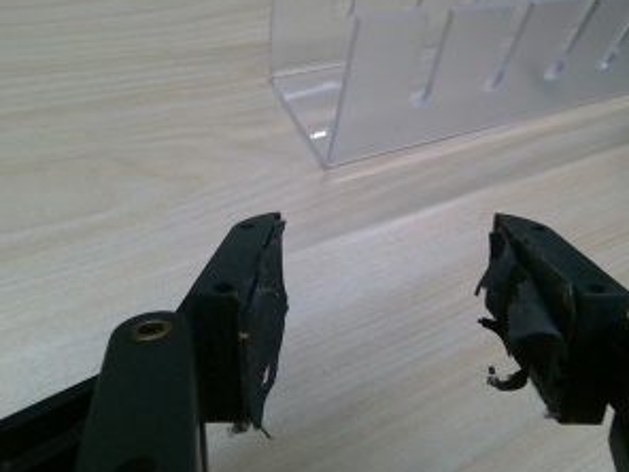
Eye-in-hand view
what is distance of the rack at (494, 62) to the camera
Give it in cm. Its depth is about 18.1 centimeters.
